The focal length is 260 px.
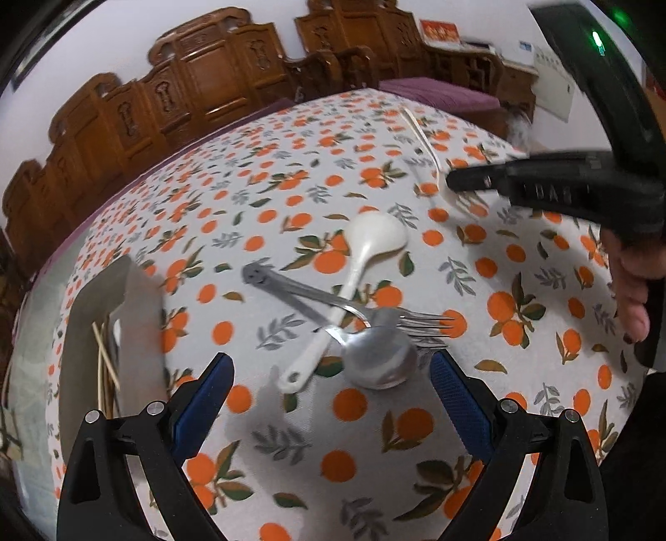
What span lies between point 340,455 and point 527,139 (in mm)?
1832

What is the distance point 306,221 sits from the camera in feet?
0.81

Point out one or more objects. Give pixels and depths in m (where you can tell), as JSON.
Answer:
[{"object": "white ceramic spoon", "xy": [374, 234], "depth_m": 0.195}, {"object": "metal spoon", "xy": [381, 360], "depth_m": 0.143}, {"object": "orange-print tablecloth", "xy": [291, 187], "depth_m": 0.287}, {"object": "grey utensil box", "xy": [108, 333]}]

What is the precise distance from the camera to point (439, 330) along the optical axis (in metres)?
0.16

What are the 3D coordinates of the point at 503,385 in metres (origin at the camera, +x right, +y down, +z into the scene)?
(0.111, 0.066, 0.129)

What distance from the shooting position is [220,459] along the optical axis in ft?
0.43

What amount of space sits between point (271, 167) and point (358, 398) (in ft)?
1.04

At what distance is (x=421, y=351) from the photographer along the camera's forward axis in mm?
156

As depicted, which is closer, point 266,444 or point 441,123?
point 266,444

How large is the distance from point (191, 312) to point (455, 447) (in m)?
0.23

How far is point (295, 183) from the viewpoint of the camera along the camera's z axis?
29.2cm

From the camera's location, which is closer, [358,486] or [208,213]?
[358,486]

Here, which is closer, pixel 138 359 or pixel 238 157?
pixel 138 359

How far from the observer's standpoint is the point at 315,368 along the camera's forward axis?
0.16 m

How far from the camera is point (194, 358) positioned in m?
0.18

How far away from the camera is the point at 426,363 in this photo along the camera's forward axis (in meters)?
0.15

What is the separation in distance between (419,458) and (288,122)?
0.57 meters

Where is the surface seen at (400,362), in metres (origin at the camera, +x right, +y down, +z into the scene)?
(0.039, 0.046, 0.140)
